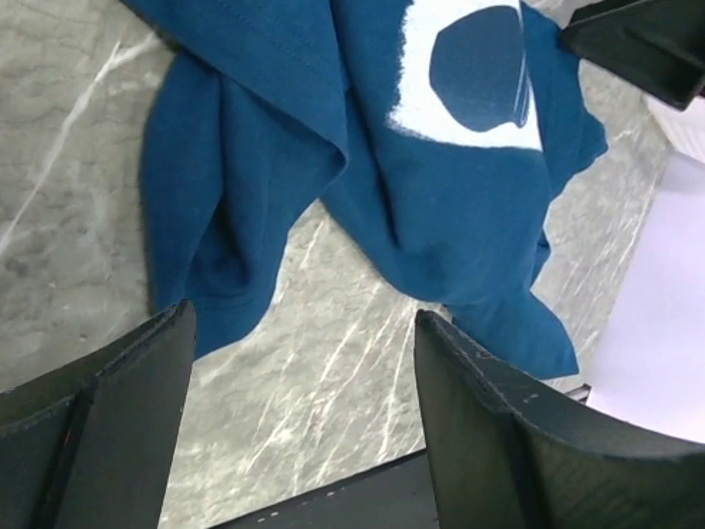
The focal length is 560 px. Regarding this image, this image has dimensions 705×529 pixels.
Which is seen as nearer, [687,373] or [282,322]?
[282,322]

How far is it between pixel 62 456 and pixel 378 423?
34.1cm

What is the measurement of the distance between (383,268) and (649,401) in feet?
2.110

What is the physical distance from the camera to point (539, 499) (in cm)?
6.5

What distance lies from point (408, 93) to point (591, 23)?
0.143 meters

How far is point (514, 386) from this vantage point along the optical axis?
0.094 meters

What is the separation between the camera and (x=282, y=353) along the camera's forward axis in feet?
0.975

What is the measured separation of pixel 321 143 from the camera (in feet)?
0.747

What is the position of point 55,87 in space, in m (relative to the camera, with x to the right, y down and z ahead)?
(-0.094, -0.056, 0.170)

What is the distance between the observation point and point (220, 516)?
1.002ft

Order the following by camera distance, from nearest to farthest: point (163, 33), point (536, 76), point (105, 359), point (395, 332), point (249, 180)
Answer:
point (105, 359)
point (163, 33)
point (249, 180)
point (536, 76)
point (395, 332)

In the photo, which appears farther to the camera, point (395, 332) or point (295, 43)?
point (395, 332)

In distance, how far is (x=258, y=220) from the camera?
0.722 feet

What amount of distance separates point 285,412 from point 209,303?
109 millimetres

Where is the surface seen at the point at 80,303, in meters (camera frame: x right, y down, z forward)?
(-0.100, 0.015, 0.201)

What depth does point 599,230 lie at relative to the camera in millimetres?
630

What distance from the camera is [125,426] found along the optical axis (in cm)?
9.9

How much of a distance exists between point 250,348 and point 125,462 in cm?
17.8

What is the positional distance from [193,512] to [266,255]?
0.491 feet

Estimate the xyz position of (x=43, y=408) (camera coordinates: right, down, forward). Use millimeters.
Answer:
(-44, 21, 78)

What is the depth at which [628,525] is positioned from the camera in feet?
0.172

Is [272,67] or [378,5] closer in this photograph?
[272,67]

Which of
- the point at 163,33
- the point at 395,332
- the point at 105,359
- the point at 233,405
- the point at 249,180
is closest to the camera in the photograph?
the point at 105,359
